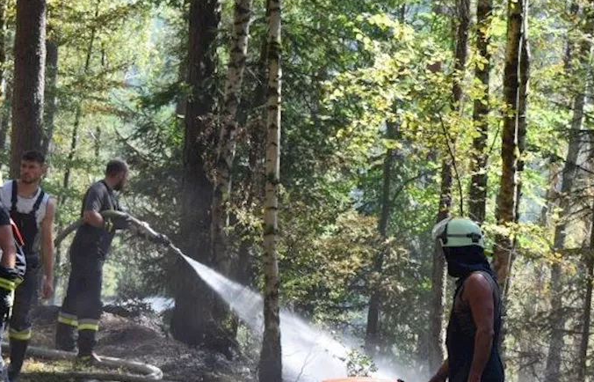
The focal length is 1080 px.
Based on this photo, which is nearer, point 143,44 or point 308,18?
point 308,18

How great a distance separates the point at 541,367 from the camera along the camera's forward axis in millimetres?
41157

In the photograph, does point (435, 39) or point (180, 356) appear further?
point (435, 39)

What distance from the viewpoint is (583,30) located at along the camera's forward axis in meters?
15.1

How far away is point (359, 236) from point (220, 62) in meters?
4.55

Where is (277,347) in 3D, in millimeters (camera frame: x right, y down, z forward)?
(-268, 2116, 14548)

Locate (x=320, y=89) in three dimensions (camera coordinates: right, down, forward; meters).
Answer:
(0.41, -1.80, 19.25)

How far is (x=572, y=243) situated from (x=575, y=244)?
9.65ft

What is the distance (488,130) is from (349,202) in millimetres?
9037

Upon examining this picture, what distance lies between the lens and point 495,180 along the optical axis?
24252 mm

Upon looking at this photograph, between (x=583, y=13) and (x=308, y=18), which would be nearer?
(x=583, y=13)

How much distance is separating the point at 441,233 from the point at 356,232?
14499 mm

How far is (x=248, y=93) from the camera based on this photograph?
60.2ft

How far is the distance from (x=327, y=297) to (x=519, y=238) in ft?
35.3

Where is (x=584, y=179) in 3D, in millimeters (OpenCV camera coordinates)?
(6865, -256, 25903)

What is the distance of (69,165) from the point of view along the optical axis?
31066 millimetres

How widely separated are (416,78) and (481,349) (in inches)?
286

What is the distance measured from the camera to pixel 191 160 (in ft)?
55.8

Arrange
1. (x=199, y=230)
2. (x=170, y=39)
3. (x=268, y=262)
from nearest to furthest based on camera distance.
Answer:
(x=268, y=262) < (x=199, y=230) < (x=170, y=39)

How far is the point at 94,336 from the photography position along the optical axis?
12.5 m

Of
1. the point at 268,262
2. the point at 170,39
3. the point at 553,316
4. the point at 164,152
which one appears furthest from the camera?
the point at 170,39

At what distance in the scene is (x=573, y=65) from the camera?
15.3 meters

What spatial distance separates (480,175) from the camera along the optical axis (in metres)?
14.8
